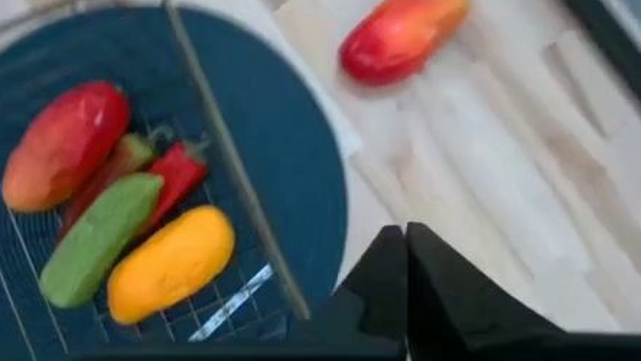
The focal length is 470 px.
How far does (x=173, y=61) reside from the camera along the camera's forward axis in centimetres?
42.9

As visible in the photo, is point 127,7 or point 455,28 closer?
point 455,28

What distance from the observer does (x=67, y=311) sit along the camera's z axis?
42.1cm

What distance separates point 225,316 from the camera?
0.415 m

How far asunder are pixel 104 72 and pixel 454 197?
333mm

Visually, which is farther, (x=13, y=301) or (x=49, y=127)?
(x=13, y=301)

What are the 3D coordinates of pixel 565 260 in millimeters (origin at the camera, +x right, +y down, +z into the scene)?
(218, 71, 399)

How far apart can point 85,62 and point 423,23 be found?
0.992ft

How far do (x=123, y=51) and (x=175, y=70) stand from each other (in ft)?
0.167

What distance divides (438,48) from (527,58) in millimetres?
83

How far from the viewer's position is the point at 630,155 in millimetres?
399

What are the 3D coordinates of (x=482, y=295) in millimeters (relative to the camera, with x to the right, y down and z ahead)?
(25, 17, 69)

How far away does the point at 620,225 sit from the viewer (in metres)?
0.397

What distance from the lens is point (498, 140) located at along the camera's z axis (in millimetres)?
408

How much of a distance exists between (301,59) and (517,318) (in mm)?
386

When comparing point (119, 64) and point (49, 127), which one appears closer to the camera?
point (49, 127)

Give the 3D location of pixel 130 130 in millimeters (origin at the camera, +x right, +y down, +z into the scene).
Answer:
(-166, -44, 424)

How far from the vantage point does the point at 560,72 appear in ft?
1.335

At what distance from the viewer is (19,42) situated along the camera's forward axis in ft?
1.442

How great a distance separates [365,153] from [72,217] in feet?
0.797

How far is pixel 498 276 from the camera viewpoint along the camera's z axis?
40.3 centimetres
